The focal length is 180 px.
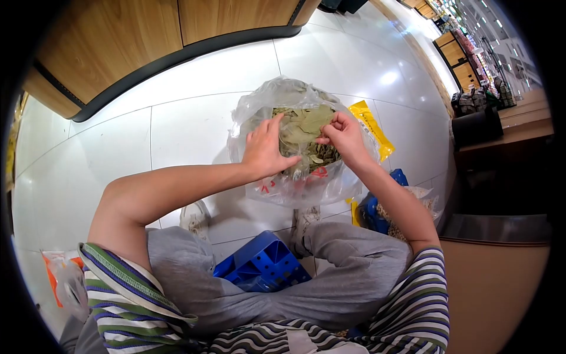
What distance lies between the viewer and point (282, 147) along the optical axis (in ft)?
1.343

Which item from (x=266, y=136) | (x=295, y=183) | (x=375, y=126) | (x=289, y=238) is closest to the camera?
(x=266, y=136)

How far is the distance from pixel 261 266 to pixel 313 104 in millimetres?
509

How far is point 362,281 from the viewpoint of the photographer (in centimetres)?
29.8

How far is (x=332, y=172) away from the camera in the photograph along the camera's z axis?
0.608 metres

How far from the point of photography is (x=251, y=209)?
2.169 feet

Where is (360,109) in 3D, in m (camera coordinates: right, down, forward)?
(0.404, -0.373, 0.834)

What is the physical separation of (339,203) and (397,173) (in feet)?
1.278

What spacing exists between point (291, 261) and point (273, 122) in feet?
1.446

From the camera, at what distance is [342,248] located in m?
0.417

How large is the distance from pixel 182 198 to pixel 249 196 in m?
0.289

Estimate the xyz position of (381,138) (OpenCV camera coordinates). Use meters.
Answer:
(0.535, -0.229, 0.858)

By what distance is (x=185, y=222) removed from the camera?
540mm

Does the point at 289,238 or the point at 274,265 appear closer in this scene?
the point at 274,265

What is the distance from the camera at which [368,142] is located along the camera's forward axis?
81.7cm

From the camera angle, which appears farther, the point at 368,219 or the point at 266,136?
the point at 368,219

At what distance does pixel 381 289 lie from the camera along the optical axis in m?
0.259

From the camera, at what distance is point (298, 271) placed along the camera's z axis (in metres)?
0.580

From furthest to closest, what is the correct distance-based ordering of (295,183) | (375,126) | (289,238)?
(375,126) → (289,238) → (295,183)

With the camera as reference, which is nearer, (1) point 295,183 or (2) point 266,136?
(2) point 266,136

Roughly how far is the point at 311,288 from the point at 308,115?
400 mm

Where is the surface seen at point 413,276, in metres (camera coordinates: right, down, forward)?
(0.227, 0.167, 0.222)

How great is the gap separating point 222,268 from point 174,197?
517 millimetres
